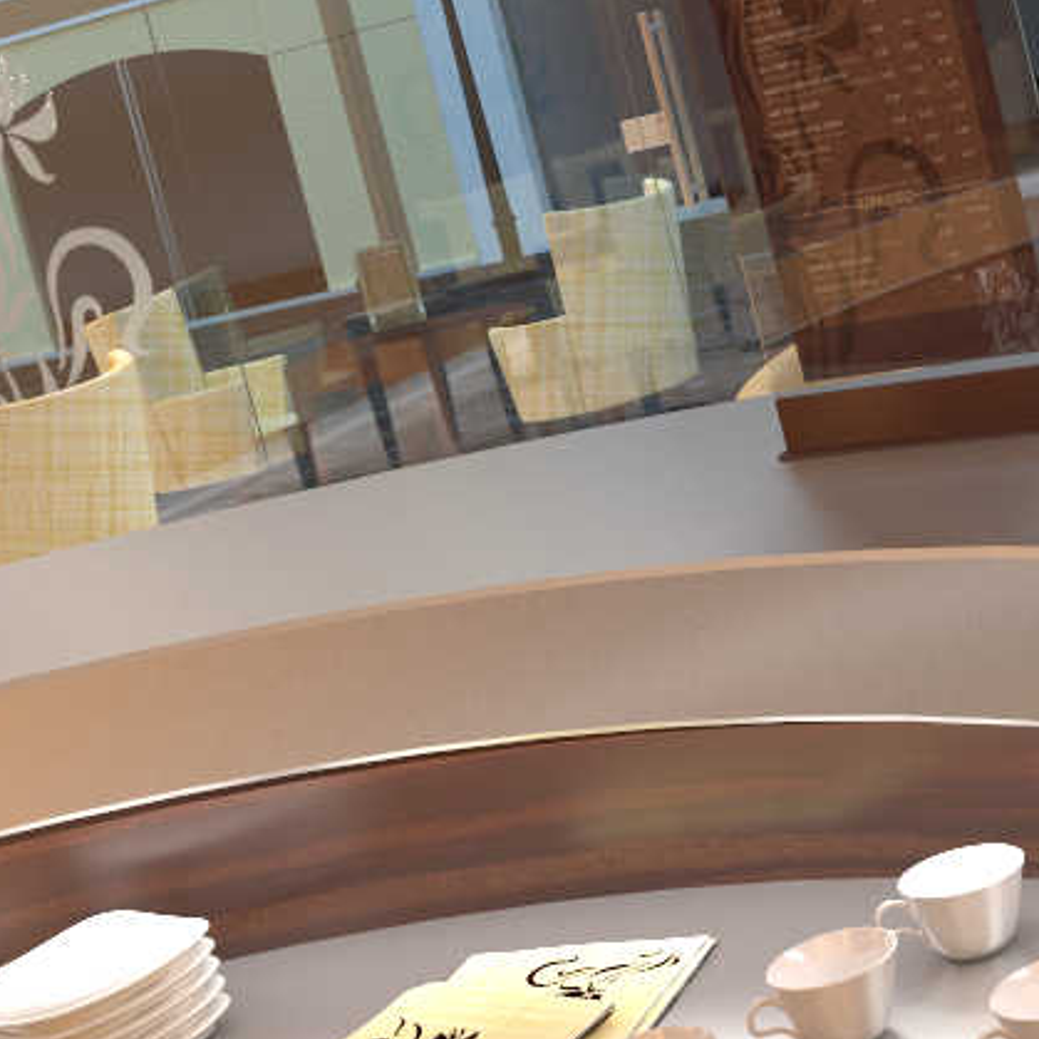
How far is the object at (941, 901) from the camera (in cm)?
133.5
